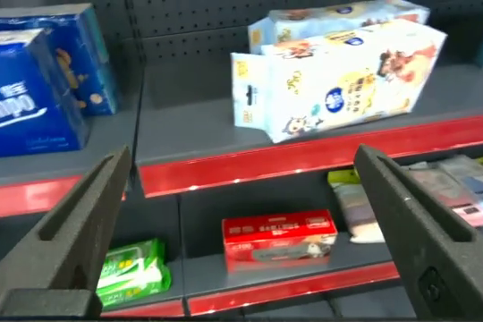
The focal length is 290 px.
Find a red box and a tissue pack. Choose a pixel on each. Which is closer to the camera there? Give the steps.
Red box: at (283, 240), depth ≈ 59.7 cm
Tissue pack: at (9, 114), depth ≈ 33.7 cm
Comparison: 33.7 < 59.7
Answer: tissue pack
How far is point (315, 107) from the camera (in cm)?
35.1
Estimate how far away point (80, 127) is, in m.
0.382
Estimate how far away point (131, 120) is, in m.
0.430
